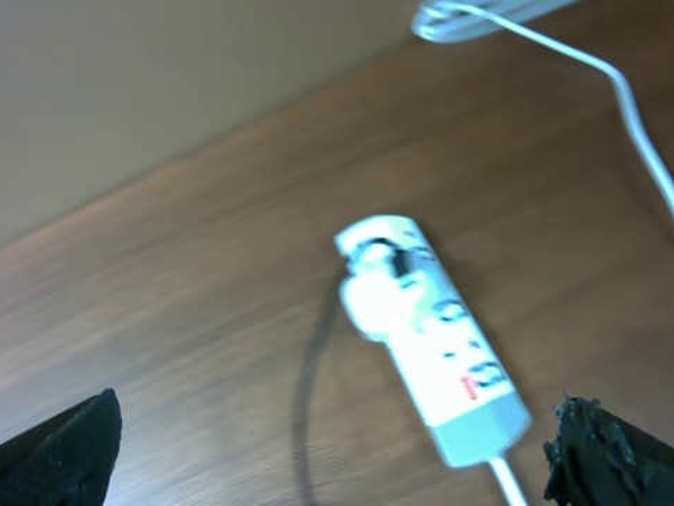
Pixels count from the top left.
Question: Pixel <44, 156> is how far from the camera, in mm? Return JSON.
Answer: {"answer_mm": 459}

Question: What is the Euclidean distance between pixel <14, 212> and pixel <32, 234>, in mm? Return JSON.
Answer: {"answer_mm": 33}

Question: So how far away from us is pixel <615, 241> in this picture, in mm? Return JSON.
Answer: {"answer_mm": 370}

